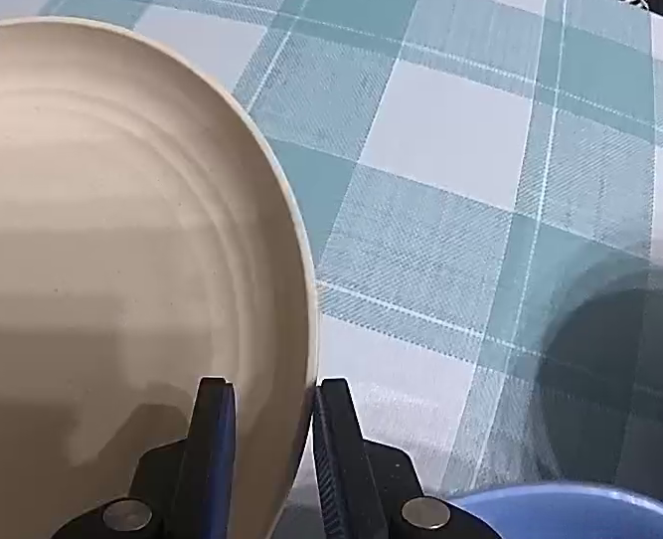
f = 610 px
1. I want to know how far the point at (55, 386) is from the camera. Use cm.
14.8
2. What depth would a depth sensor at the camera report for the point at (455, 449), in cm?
21.7
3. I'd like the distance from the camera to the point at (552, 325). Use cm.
24.0
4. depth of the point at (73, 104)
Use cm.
16.9
